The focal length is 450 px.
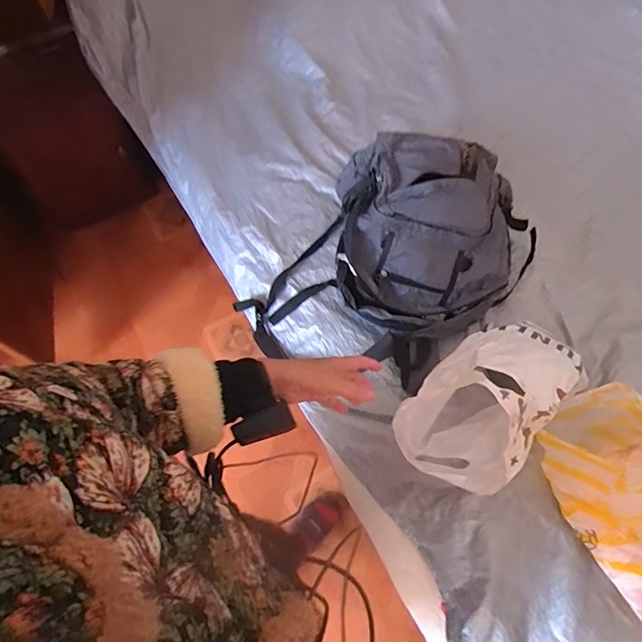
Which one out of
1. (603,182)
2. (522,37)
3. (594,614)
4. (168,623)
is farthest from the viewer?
(522,37)

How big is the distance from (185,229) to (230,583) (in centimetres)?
150.4

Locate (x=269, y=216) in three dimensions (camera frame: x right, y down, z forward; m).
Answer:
(-0.110, -0.224, 0.966)

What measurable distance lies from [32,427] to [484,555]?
613 mm

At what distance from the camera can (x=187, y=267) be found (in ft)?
5.115

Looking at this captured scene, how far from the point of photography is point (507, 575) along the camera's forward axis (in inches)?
24.47

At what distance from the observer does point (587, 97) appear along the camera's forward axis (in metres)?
1.089

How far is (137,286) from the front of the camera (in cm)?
150.9

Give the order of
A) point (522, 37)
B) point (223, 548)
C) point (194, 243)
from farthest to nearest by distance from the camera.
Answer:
point (194, 243) > point (522, 37) > point (223, 548)

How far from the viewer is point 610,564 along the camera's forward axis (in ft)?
1.892

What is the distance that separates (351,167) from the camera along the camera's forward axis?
2.950ft

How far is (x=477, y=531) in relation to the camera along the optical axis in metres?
0.648

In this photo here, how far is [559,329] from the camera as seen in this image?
820mm

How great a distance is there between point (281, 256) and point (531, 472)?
590 mm

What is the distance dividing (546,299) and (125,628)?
2.763 feet

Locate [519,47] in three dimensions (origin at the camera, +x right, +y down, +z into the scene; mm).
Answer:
(515, -710, 1164)

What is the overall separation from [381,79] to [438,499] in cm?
94.0

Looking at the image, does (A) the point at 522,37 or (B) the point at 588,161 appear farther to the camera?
(A) the point at 522,37

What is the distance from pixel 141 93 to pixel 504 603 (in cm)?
139.6

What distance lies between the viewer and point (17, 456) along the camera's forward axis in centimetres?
22.5

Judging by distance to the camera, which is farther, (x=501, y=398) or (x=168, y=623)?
(x=501, y=398)

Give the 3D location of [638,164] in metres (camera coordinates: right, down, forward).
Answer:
(0.707, -0.348, 1.000)

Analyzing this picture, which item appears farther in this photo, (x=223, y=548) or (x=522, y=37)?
(x=522, y=37)
